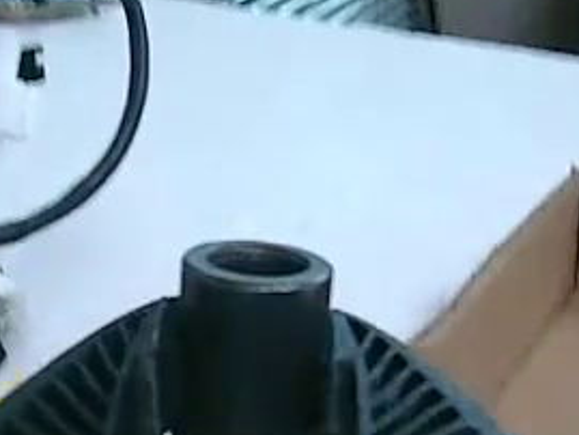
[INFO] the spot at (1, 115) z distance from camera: 44.8 centimetres
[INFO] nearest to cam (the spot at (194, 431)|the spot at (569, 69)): the spot at (194, 431)
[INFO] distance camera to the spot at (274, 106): 42.5 centimetres
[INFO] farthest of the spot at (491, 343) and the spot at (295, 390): the spot at (491, 343)
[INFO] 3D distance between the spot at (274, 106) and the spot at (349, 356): 32.0 centimetres
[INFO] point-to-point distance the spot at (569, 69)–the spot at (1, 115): 25.7 centimetres
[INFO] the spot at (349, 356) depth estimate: 11.2 centimetres
